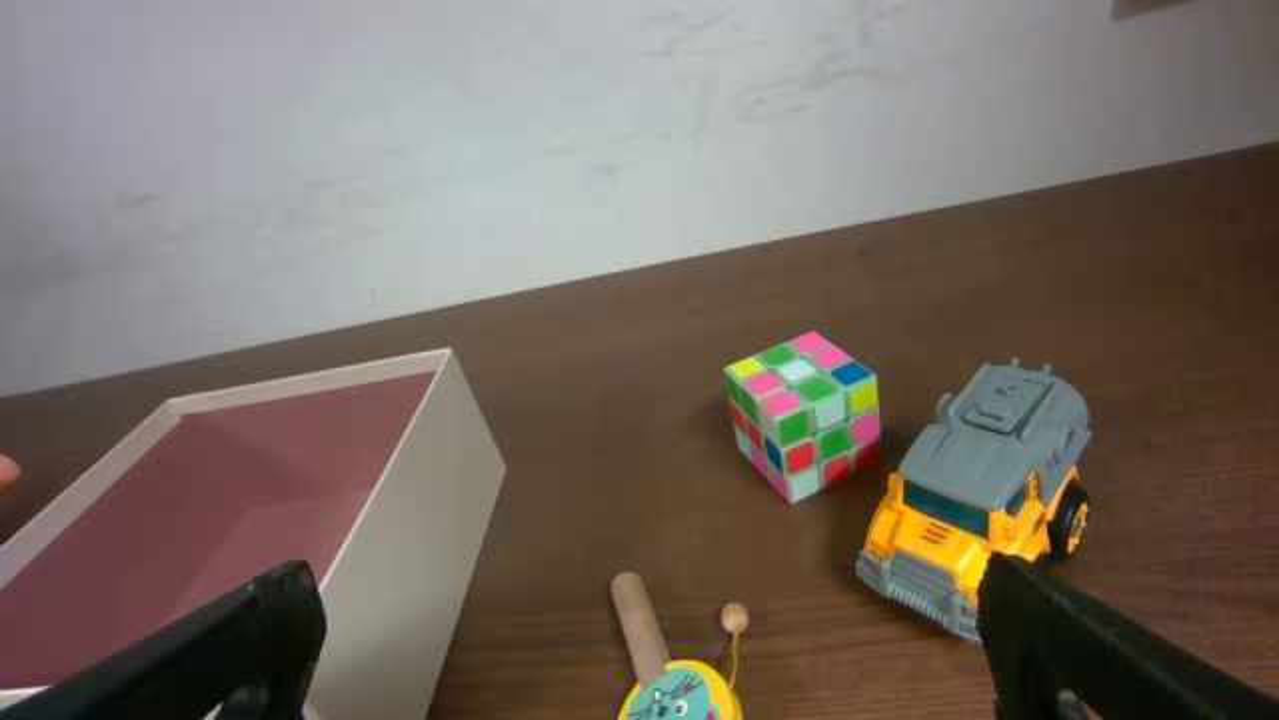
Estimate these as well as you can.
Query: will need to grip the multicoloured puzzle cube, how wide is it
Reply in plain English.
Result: Side to side, the width of the multicoloured puzzle cube is about 79mm.
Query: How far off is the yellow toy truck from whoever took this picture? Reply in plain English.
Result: Looking through the camera, the yellow toy truck is about 224mm away.
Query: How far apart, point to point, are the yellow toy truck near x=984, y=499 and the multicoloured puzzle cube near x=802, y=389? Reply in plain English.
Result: The distance separating the yellow toy truck near x=984, y=499 and the multicoloured puzzle cube near x=802, y=389 is roughly 104mm.
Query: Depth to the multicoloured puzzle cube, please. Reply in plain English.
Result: The photo places the multicoloured puzzle cube at a depth of 313mm.
